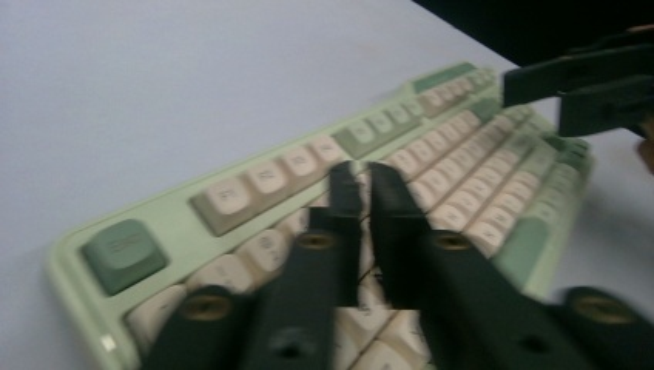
Operator: Quick one: pixel x=420, y=258 or the keyboard at x=255, y=181, which is farther out from the camera? Use a full sentence.
Robot: In terms of distance to the camera, between the keyboard at x=255, y=181 and pixel x=420, y=258 the larger belongs to the keyboard at x=255, y=181.
Operator: Pixel x=298, y=279 to the keyboard at x=255, y=181, how far? [m] Use a full sentence.
Robot: As the crow flies, pixel x=298, y=279 to the keyboard at x=255, y=181 is 0.078 m.
Operator: Distance of pixel x=540, y=34 from the lens? [m] Use a full sentence.
Robot: The estimated depth of pixel x=540, y=34 from the camera is 0.578 m.
Operator: Pixel x=293, y=23 is how far from the camera? [m] Tell me briefly.
Robot: The distance between the lens and pixel x=293, y=23 is 0.348 m.
Operator: What is the true 3D distance from pixel x=293, y=23 to pixel x=420, y=258? [m] Use a full sentence.
Robot: The actual distance between pixel x=293, y=23 and pixel x=420, y=258 is close to 0.334 m.
Operator: From the camera, how far is pixel x=67, y=71? [m] Use a full sentence.
Robot: In this image, the depth of pixel x=67, y=71 is roughly 0.200 m.
Operator: Are the camera and pixel x=435, y=59 more than 0.52 m apart? Write 1 for yes and 0 for no.
Robot: 0
Operator: Would you say pixel x=650, y=221 or pixel x=298, y=279 is farther from the camera? Use a full sentence.
Robot: Ranking pixel x=650, y=221 and pixel x=298, y=279 by depth, the farther comes out as pixel x=650, y=221.
